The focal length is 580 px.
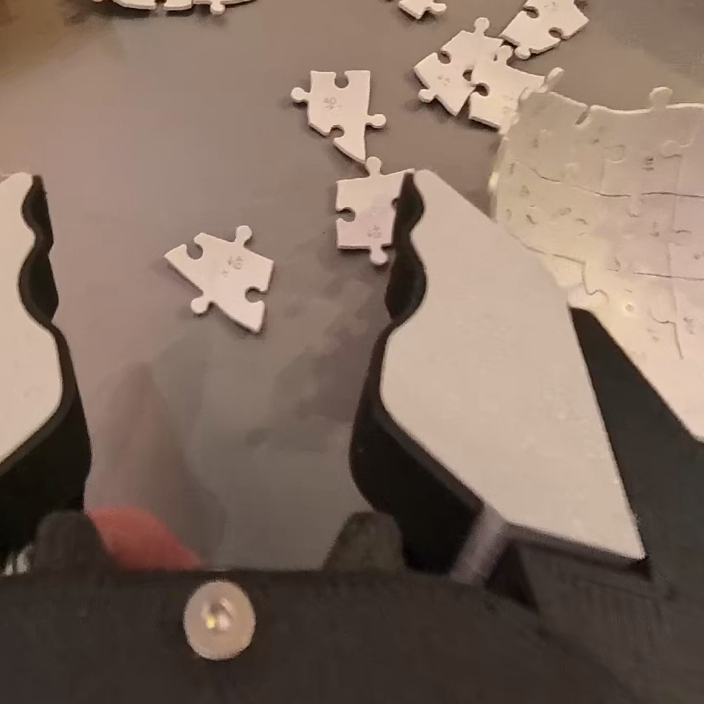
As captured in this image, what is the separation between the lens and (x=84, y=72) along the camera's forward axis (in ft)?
0.638

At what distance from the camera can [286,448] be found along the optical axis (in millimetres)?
191

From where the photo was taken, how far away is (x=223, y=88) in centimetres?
20.4

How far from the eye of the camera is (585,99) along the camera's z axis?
0.231 metres

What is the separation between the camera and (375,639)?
0.183ft

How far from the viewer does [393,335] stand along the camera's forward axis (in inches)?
3.42

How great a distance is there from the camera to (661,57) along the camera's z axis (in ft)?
0.787

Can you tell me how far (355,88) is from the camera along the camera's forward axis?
0.211 metres
